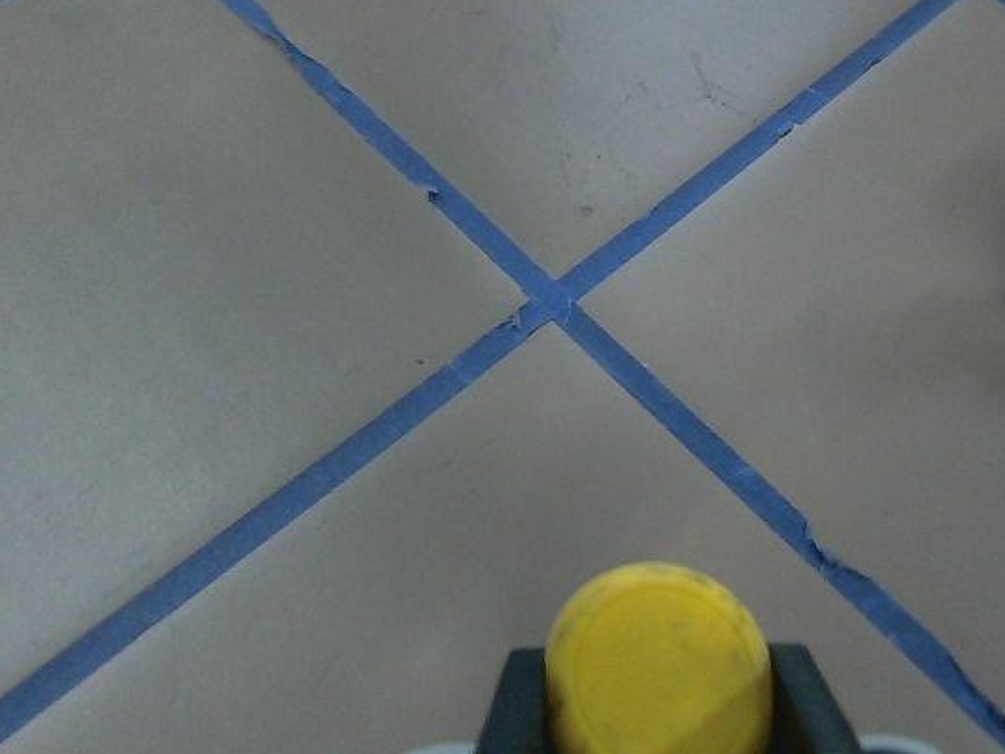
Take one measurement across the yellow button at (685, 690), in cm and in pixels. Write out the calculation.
Actual size ≈ 3.5 cm
Edges: (548, 690), (769, 690)
Apparent size = 769 - 548 = 221 px
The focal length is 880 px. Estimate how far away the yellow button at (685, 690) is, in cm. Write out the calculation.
Distance from the camera = focal length · actual size / apparent size = 880 · 3.5 / 221 = 13.9 cm
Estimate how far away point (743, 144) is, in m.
0.316
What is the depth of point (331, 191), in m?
0.297
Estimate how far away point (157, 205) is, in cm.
29.1
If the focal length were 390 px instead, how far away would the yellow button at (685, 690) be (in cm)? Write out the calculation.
Distance from the camera = focal length · actual size / apparent size = 390 · 3.5 / 221 = 6.2 cm
